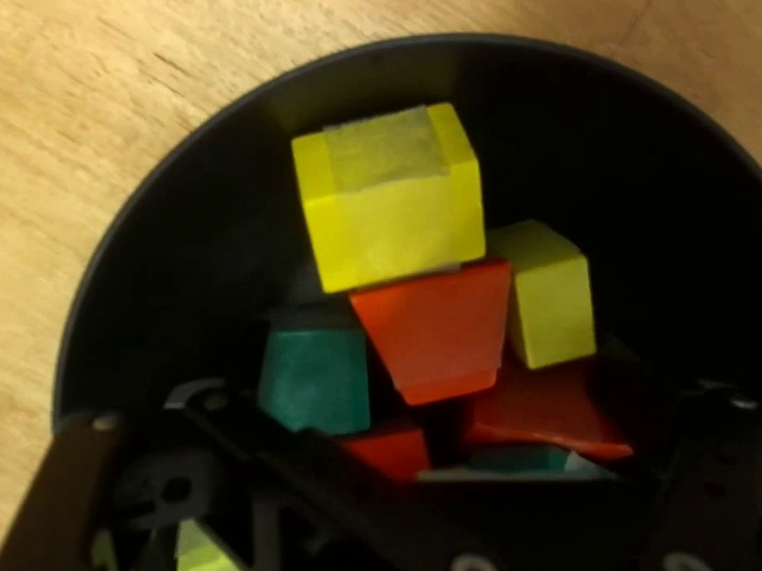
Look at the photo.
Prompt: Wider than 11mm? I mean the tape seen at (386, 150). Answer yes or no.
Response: yes

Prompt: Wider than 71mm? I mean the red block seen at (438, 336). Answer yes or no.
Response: no

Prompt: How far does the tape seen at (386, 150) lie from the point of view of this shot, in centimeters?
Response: roughly 13.0cm

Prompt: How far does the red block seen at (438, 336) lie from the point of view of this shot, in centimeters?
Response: roughly 14.7cm

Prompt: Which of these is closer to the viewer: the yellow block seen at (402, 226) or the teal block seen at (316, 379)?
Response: the yellow block

